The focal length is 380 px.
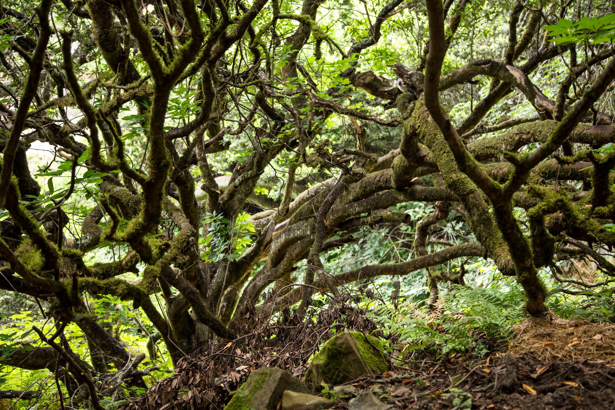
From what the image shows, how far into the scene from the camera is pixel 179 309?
17.8 ft

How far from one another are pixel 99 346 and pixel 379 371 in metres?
4.56

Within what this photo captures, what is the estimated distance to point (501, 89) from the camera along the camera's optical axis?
5.25 meters

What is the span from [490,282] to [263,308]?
14.8 ft

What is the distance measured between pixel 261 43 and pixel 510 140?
8.69 feet

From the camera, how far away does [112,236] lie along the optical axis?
2.04 meters

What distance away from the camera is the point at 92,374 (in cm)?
517

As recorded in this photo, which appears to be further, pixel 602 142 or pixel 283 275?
pixel 283 275

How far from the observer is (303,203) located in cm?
730

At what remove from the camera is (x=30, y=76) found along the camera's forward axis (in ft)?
4.91

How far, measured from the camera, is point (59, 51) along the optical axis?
405cm

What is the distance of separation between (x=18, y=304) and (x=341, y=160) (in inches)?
351

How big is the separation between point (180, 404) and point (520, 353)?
211cm

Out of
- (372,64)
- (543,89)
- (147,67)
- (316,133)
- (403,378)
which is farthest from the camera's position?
(543,89)

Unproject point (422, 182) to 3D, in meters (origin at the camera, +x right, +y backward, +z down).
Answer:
(1.49, -4.91, -0.30)

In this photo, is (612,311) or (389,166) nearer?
(612,311)

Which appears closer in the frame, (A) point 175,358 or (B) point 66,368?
(B) point 66,368

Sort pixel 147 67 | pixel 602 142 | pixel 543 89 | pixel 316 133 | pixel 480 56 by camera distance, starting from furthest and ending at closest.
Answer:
pixel 480 56
pixel 543 89
pixel 316 133
pixel 147 67
pixel 602 142

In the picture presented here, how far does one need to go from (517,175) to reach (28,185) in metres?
4.58

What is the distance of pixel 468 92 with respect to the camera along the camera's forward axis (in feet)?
35.1

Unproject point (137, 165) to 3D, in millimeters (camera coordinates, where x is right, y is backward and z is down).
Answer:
(-5343, -11875, -1238)

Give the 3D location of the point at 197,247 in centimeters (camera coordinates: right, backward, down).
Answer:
(-142, -485, 54)

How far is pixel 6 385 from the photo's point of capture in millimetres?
5242
